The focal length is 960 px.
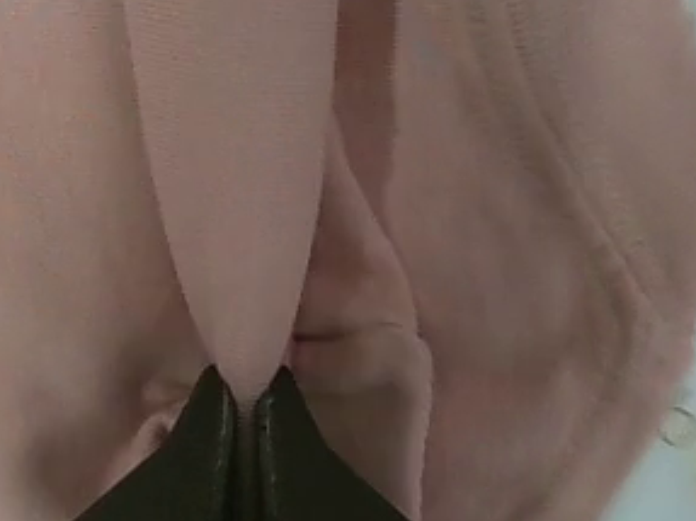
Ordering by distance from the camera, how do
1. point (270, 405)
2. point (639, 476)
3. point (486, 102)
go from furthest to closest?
point (639, 476) > point (486, 102) > point (270, 405)

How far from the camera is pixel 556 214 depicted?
14.8 cm

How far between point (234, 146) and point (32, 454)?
57 mm

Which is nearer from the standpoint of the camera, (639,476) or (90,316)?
(90,316)

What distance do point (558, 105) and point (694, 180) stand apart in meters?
0.03

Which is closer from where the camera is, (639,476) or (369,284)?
(369,284)

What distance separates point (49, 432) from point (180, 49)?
6.1cm

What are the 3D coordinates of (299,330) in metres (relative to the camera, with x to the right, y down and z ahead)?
(-0.007, 0.010, 0.141)

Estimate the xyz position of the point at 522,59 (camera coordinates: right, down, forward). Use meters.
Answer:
(0.025, -0.029, 0.141)

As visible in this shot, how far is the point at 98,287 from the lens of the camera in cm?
13.8

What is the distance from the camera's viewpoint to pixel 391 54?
0.463 feet

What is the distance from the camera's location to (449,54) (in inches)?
5.57

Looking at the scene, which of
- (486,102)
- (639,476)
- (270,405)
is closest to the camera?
(270,405)

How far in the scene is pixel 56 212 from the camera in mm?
135

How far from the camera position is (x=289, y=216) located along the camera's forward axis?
5.20 inches

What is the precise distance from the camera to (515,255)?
0.15 metres

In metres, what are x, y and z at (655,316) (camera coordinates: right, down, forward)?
(0.047, 0.009, 0.152)

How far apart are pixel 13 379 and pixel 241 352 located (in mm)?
36

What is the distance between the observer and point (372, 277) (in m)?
0.14

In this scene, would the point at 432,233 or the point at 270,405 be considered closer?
the point at 270,405

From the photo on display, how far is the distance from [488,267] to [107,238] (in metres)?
0.06

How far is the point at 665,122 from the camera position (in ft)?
0.48

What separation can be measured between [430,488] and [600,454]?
0.03 metres
